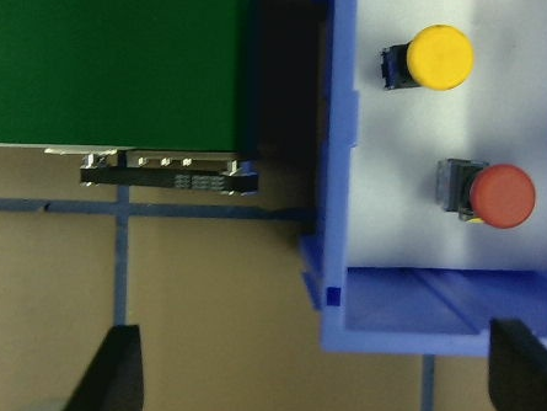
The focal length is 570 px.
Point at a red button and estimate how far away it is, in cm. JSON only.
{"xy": [503, 188], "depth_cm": 33.3}
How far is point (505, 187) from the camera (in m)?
0.333
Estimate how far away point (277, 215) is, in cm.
44.0
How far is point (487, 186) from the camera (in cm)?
33.3
